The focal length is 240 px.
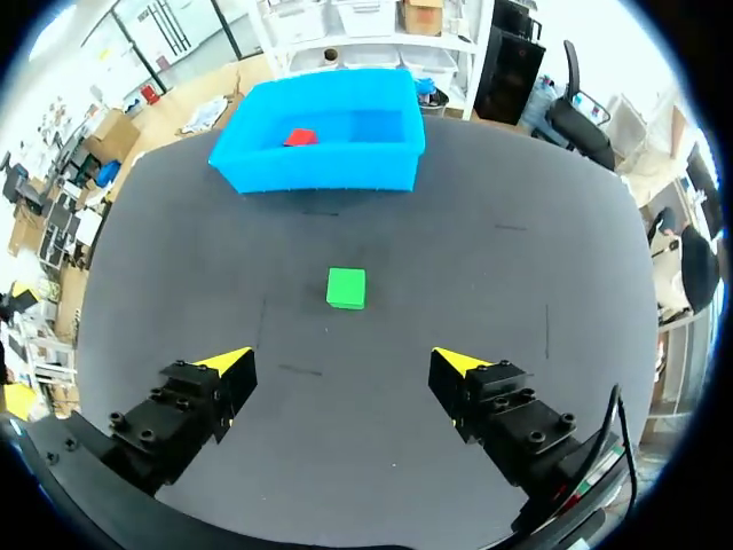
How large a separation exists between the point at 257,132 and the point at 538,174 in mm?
404

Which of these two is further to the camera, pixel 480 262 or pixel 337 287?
pixel 480 262

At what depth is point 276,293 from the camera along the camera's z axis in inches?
8.93

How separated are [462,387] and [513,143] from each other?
353 millimetres

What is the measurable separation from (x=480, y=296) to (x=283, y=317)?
7.38 inches

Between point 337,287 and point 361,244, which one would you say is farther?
point 361,244

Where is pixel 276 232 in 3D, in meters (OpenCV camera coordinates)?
(-0.082, -0.038, 0.249)

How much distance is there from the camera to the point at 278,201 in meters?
0.26

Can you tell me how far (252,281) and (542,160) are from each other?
0.42 meters

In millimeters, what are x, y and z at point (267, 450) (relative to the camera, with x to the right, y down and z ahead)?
(-84, 180, 177)

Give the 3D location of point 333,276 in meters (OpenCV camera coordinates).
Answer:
(-0.015, 0.007, 0.197)

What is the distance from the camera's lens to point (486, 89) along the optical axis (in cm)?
103.5

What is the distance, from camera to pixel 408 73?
228 millimetres

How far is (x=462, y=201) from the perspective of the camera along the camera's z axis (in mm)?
240

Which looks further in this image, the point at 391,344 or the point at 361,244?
the point at 361,244

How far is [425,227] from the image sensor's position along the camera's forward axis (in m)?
0.23

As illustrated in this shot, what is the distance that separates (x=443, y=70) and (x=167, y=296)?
1.47 metres

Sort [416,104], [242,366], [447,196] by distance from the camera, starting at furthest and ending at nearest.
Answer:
1. [447,196]
2. [416,104]
3. [242,366]

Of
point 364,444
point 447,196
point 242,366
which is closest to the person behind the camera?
point 242,366

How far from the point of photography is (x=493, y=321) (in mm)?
197

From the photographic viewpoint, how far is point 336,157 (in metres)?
0.21

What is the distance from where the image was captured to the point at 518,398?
61mm

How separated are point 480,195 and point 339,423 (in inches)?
10.88
